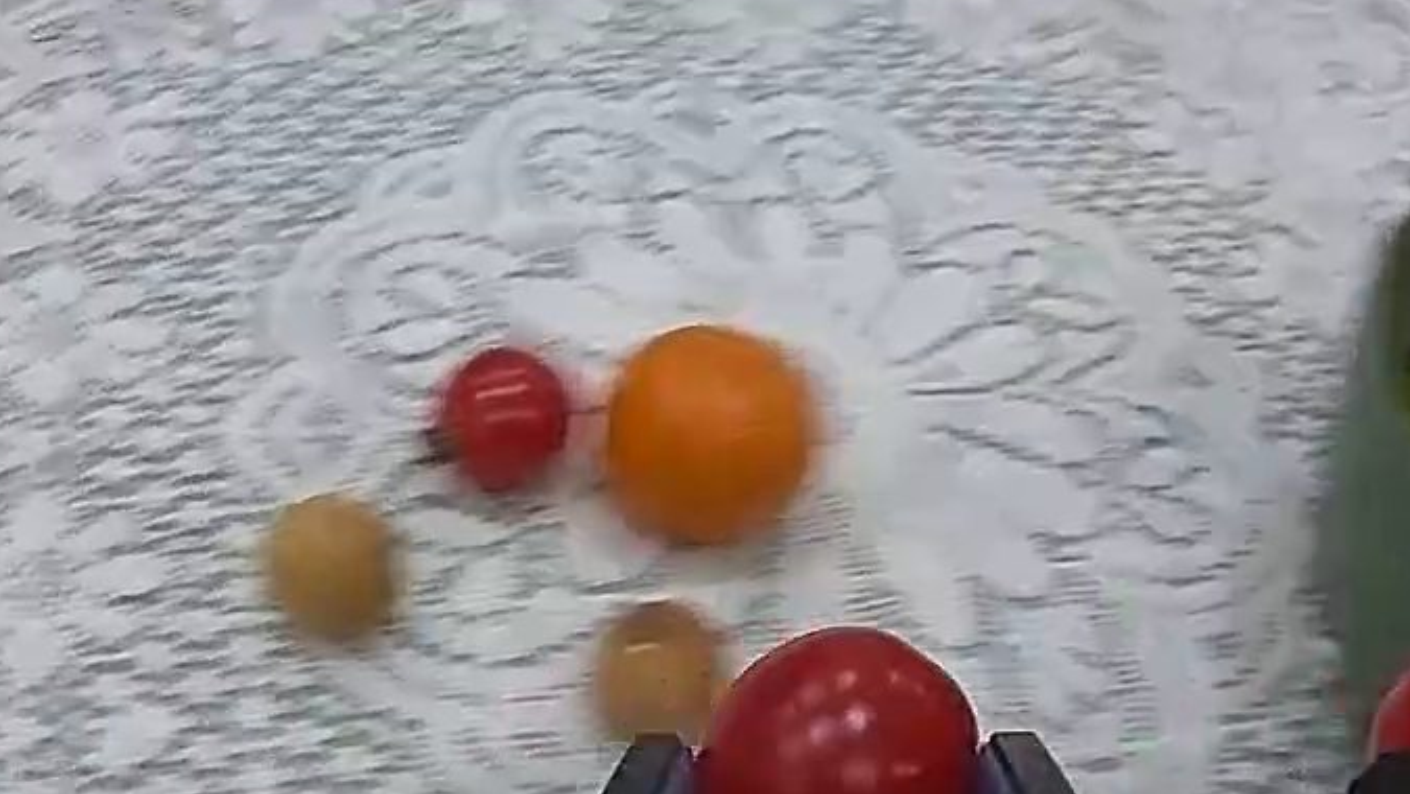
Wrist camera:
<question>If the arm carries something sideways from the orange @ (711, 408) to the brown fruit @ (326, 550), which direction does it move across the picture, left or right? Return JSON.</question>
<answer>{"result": "left"}</answer>
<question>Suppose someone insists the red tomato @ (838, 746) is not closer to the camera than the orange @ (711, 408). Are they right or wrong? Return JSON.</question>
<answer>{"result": "wrong"}</answer>
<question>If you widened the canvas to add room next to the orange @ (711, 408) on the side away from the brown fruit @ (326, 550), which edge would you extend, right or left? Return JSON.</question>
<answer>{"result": "right"}</answer>
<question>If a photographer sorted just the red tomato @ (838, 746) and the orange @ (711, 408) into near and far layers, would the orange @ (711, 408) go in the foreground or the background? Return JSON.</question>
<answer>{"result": "the background"}</answer>
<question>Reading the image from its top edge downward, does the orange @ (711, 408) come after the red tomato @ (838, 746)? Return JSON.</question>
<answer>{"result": "no"}</answer>
